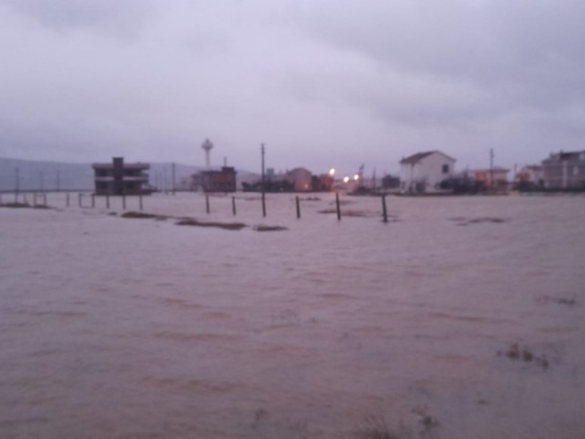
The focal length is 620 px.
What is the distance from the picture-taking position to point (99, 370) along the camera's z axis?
6065 mm

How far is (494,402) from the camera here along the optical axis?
477cm

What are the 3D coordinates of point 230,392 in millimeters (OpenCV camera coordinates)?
(-541, 1502, 5362)

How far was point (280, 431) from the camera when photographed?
446 centimetres

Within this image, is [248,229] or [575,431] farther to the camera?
[248,229]

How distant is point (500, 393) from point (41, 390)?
13.0 ft

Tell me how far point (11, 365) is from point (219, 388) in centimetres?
238

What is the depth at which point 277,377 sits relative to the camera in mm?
5704

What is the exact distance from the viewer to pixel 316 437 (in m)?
4.34

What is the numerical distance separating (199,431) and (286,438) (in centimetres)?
72

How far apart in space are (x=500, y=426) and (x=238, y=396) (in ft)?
7.04

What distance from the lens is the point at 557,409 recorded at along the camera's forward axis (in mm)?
4580

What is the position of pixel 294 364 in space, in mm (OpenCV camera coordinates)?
(19, 1418, 6044)

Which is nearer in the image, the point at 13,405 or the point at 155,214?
the point at 13,405

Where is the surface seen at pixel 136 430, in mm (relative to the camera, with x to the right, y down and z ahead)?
(-1170, 1580, 4649)

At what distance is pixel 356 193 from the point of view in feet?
235

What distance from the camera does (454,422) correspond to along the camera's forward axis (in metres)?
4.40

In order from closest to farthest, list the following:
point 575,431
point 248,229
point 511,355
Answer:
point 575,431
point 511,355
point 248,229

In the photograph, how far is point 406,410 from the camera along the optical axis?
4739mm

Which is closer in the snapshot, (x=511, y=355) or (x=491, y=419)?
(x=491, y=419)

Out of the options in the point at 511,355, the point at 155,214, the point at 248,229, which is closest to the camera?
the point at 511,355

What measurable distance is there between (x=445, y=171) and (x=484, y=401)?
58.5 meters

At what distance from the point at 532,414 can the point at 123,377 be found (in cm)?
360
